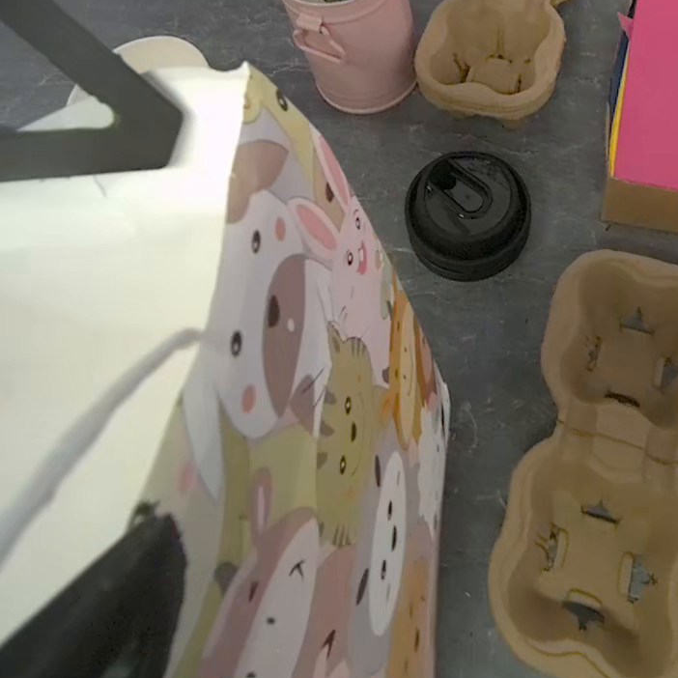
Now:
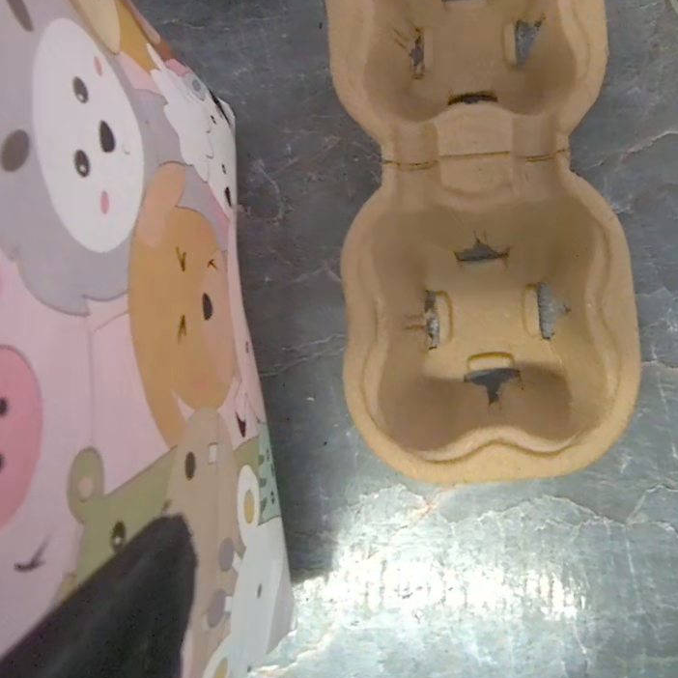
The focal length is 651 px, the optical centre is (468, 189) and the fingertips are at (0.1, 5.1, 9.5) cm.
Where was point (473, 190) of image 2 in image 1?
[611, 464]
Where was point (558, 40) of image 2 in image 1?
out of view
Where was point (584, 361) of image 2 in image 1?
[656, 629]
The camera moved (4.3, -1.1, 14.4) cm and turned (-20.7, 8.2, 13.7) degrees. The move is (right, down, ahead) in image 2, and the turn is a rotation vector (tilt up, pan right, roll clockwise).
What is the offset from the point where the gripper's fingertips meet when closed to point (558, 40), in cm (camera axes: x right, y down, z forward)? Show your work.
Same point in image 1: out of view, so can't triangulate
Estimated depth ≈ 25.8 cm
Right of the camera ≈ 3.6 cm
Down from the camera ≈ -5.5 cm
From the fingertips = (right, down, depth) − fingertips = (3.6, -5.5, 25.8) − (0.1, 5.1, 9.5) = (3.5, -10.6, 16.3) cm
Between the fingers? no
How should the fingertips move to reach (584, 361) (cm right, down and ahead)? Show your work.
Same point in image 1: (656, 629)
Lens distortion: small, but non-square pixels can throw off triangulation
Estimated depth ≈ 24.7 cm
Right of the camera ≈ 4.4 cm
Down from the camera ≈ 6.1 cm
From the fingertips = (right, down, depth) − fingertips = (4.4, 6.1, 24.7) − (0.1, 5.1, 9.5) = (4.3, 1.0, 15.2) cm
Between the fingers? no
